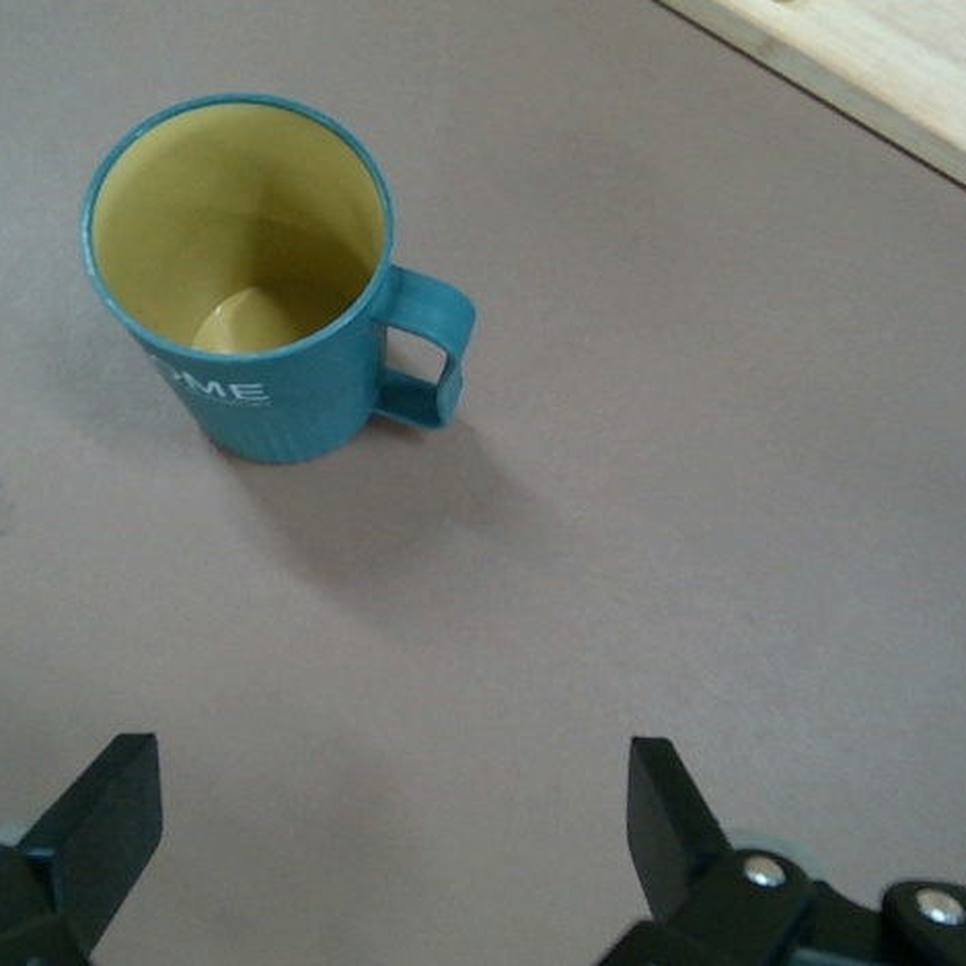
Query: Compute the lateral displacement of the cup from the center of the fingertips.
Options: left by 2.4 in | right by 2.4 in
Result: left by 2.4 in
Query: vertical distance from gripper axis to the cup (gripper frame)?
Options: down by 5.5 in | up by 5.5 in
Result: up by 5.5 in
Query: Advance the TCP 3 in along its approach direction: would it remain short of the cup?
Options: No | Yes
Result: Yes
